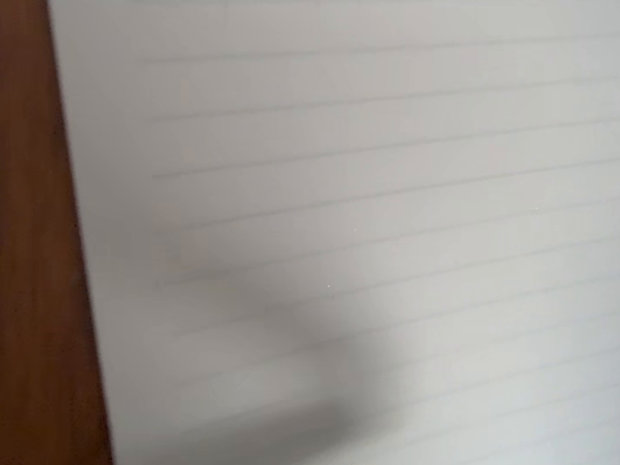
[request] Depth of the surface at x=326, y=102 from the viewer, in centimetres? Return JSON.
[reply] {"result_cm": 9.7}
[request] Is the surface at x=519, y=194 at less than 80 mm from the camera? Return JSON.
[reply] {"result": false}
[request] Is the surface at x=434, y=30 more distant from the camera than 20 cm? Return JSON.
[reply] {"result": false}
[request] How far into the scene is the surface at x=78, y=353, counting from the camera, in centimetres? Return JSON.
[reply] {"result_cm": 8.9}
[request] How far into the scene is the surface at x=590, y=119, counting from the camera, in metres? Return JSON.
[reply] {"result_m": 0.121}
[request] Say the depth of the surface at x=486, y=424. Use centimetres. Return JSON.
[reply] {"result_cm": 12.4}
